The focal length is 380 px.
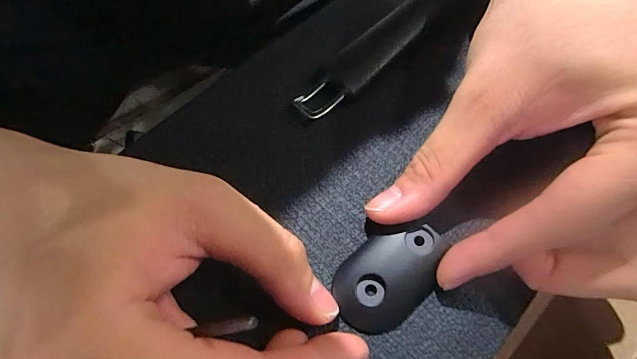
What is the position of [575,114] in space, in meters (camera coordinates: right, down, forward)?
(0.084, -0.021, 0.123)

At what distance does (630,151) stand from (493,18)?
0.068 m

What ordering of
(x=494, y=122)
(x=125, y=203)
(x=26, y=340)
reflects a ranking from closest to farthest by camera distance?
(x=26, y=340) → (x=125, y=203) → (x=494, y=122)

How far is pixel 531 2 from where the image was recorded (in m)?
0.134

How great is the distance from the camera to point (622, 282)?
0.122 metres

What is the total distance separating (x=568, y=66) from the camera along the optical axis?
12.2 cm

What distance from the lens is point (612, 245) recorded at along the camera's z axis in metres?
0.124

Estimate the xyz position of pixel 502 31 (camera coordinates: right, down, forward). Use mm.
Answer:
(67, -54, 136)

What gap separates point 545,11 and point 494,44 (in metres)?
0.018

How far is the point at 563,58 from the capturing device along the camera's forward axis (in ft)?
0.406

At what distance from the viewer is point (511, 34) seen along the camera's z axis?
0.441 feet

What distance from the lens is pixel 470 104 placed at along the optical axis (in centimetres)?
14.0

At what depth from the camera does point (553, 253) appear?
0.438ft

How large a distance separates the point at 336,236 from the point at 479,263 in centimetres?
5.6

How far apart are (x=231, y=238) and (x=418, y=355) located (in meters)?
0.079

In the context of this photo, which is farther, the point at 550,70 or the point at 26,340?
the point at 550,70

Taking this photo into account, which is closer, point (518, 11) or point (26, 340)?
point (26, 340)

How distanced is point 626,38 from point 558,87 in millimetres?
21

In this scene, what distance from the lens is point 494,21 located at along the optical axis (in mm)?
143

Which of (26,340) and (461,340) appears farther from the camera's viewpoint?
(461,340)

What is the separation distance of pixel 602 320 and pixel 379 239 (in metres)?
0.157

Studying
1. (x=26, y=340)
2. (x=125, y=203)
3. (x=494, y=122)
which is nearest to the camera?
(x=26, y=340)

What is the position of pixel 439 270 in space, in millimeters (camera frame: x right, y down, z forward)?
(45, 34, 140)
